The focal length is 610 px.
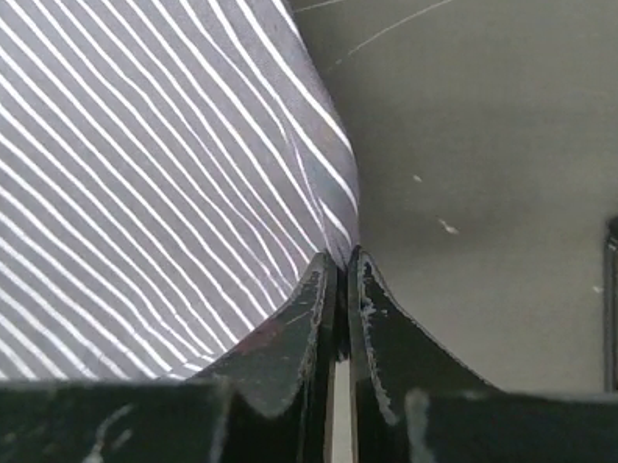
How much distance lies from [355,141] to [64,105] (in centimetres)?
8.0

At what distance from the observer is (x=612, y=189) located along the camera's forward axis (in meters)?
0.179

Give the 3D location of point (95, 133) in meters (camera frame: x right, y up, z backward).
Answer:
(-0.058, 0.027, -0.171)

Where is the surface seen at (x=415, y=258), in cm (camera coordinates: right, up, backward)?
(3.4, -0.8, -19.1)

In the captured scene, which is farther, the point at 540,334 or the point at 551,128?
the point at 540,334

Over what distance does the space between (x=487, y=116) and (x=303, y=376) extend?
0.385 feet

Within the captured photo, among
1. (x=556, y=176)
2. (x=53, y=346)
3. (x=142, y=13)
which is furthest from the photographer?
(x=53, y=346)

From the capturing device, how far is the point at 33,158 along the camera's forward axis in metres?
0.175

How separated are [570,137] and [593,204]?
0.078 feet

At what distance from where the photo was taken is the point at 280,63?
0.160 meters

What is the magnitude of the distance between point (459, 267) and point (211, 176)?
0.081 meters

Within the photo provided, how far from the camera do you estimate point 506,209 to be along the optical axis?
183 mm

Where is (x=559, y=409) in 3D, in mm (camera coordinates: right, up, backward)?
(14, -10, -33)

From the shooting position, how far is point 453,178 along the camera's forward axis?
7.06 inches

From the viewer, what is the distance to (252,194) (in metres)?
0.174

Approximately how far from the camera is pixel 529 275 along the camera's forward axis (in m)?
0.192

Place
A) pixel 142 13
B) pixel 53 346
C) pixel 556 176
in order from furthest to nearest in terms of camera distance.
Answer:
pixel 53 346 → pixel 556 176 → pixel 142 13

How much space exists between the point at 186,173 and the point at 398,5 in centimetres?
7.5

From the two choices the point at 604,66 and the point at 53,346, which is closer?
the point at 604,66

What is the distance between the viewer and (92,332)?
0.196m

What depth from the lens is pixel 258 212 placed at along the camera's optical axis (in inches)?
6.93

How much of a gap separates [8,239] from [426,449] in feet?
0.588

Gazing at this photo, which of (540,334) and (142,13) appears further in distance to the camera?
(540,334)
